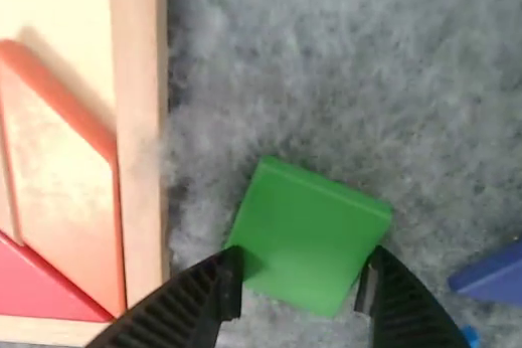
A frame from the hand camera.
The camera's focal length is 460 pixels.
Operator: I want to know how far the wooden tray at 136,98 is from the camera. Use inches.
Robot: Approx. 4.0 inches.
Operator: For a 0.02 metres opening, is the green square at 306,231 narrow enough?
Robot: No.
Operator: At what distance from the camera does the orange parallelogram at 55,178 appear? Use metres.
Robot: Approx. 0.111 metres.
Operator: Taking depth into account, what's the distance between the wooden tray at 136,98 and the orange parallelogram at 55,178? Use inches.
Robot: Approx. 1.2 inches.
